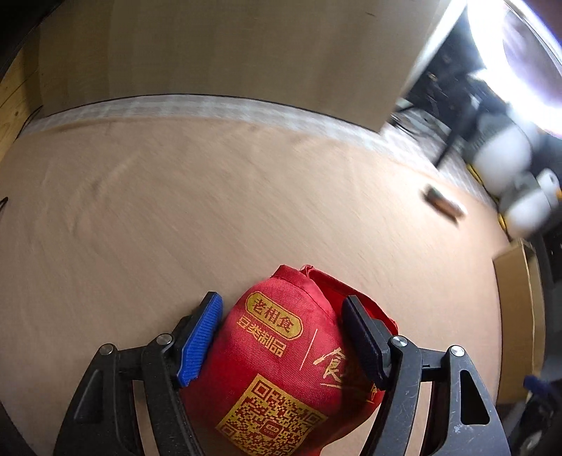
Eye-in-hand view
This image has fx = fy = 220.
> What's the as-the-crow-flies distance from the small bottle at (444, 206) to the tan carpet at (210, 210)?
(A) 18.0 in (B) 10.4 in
B
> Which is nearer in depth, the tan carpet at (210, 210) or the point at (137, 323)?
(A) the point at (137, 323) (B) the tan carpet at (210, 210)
A
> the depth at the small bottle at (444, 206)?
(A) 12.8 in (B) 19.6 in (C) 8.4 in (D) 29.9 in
C
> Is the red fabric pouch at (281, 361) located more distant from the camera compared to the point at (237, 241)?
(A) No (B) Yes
A
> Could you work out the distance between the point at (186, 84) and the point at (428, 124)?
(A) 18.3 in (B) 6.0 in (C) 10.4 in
A
